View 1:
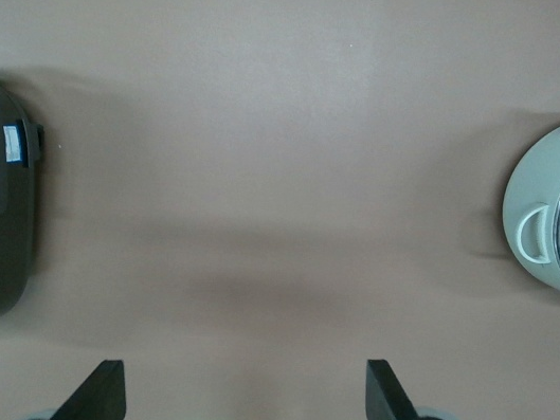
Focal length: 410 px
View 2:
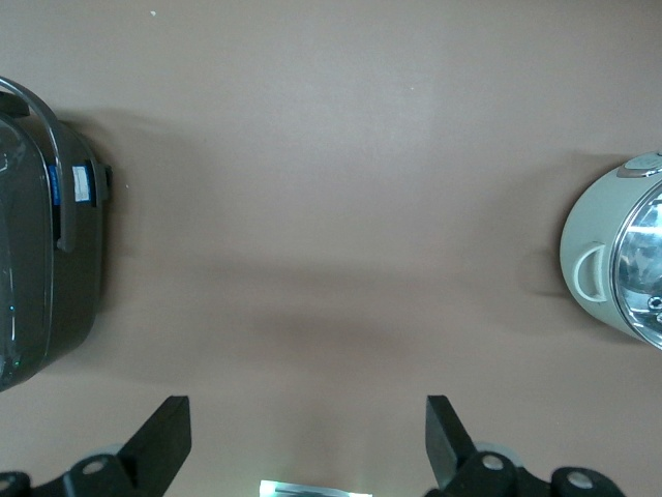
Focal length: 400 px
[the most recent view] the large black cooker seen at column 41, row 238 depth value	0.46 metres
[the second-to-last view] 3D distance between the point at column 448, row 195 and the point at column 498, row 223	0.09 metres
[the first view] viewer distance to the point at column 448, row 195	0.60 metres
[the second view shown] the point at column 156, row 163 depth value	0.59 metres
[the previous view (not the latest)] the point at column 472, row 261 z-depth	0.62 metres
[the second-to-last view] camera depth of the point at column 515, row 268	0.62 metres
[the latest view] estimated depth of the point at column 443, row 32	0.55 metres
